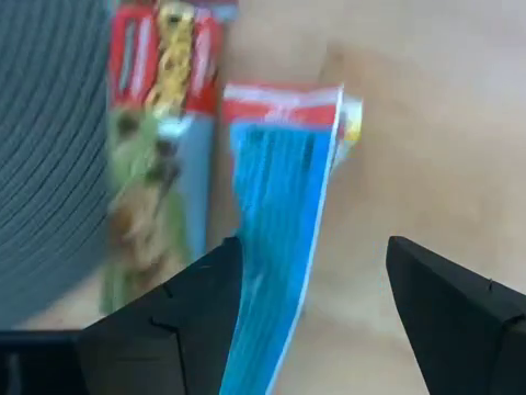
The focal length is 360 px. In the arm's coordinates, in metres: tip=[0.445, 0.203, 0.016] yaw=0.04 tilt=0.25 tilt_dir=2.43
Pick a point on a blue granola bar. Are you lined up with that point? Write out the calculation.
Blue granola bar: at (274, 209)
Where the gripper would land: (329, 236)
Error right in the image ≈ -0.015 m
Error up in the image ≈ 0.015 m
Image right, in the arm's axes = (cos(yaw), sin(yaw)) = (cos(0.04), sin(0.04)) = (0.999, 0.040)
Image up, in the arm's axes = (-sin(yaw), cos(yaw)) = (-0.040, 0.999)
Move = error right × image right + error up × image up = -0.015 × (0.999, 0.040) + 0.015 × (-0.040, 0.999) = (-0.016, 0.014) m
New position = tip + move = (0.445, 0.203) + (-0.016, 0.014) = (0.429, 0.217) m
Length of the move = √((-0.016)² + 0.014²) = 0.021 m
Lined up (within 0.02 m)? 0.021 ≥ 0.02, so no
